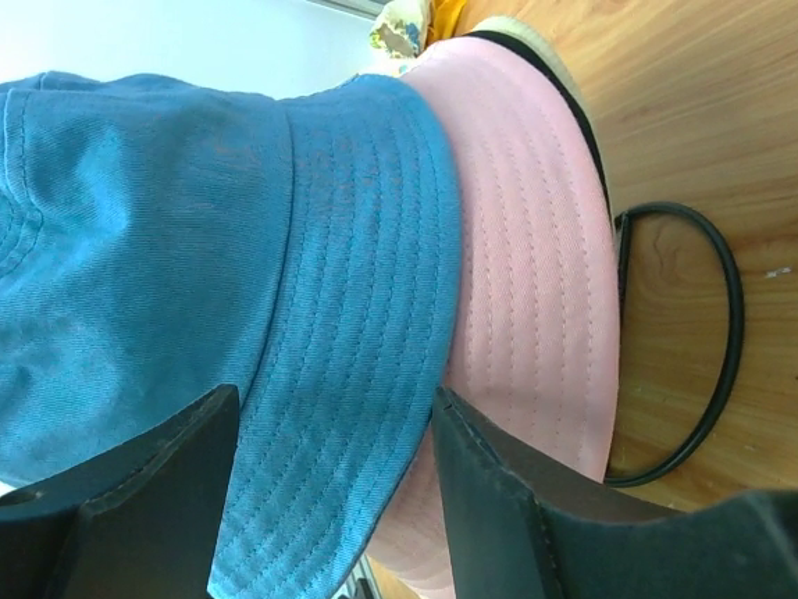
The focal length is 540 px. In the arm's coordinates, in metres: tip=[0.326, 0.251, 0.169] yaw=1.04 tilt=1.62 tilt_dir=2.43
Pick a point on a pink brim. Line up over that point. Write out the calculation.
Pink brim: at (533, 360)
Where the gripper would land: (363, 406)
Error right in the picture ≈ 0.025 m
Error up in the picture ≈ 0.004 m
Picture right, in the arm's axes = (cos(yaw), sin(yaw)) = (cos(1.04), sin(1.04)) = (0.506, 0.862)
Picture up, in the arm's axes = (-sin(yaw), cos(yaw)) = (-0.862, 0.506)
Move = error right * picture right + error up * picture up = 0.025 * (0.506, 0.862) + 0.004 * (-0.862, 0.506) = (0.009, 0.024) m
Target = tip + move = (0.326, 0.251) + (0.009, 0.024) = (0.335, 0.275) m
Distance to move = sqrt(0.009^2 + 0.024^2) = 0.026 m
Lined up to begin with (within 0.02 m)? 0.026 >= 0.02, so no
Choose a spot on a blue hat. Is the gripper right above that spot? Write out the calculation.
Blue hat: at (141, 242)
Where the gripper would land: (363, 406)
Error right in the picture ≈ 0.019 m (measured parallel to the ground, though from here the point appears left of the landing spot)
Error up in the picture ≈ 0.024 m
Picture right, in the arm's axes = (cos(yaw), sin(yaw)) = (cos(1.04), sin(1.04)) = (0.506, 0.862)
Picture up, in the arm's axes = (-sin(yaw), cos(yaw)) = (-0.862, 0.506)
Move = error right * picture right + error up * picture up = 0.019 * (0.506, 0.862) + 0.024 * (-0.862, 0.506) = (-0.011, 0.029) m
Target = tip + move = (0.326, 0.251) + (-0.011, 0.029) = (0.315, 0.280) m
Distance to move = sqrt((-0.011)^2 + 0.029^2) = 0.031 m
Lined up (within 0.02 m)? 0.031 >= 0.02, so no
